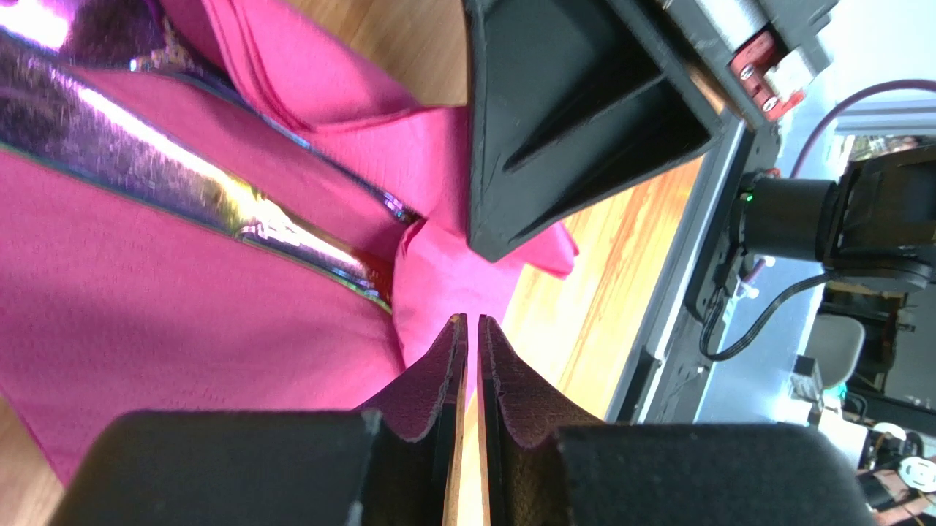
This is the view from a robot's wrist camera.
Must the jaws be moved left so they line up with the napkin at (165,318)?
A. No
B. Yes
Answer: B. Yes
